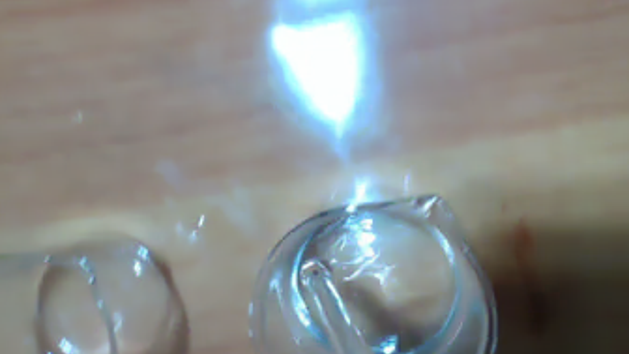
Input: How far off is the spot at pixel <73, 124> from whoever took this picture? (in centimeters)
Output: 42.1 centimeters.
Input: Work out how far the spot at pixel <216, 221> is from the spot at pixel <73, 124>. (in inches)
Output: 3.5 inches.
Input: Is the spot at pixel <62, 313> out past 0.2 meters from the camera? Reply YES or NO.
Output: YES.
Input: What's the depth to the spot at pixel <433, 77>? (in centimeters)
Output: 40.5 centimeters.
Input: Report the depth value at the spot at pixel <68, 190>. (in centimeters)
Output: 42.2 centimeters.
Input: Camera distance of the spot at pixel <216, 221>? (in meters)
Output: 0.416 meters.
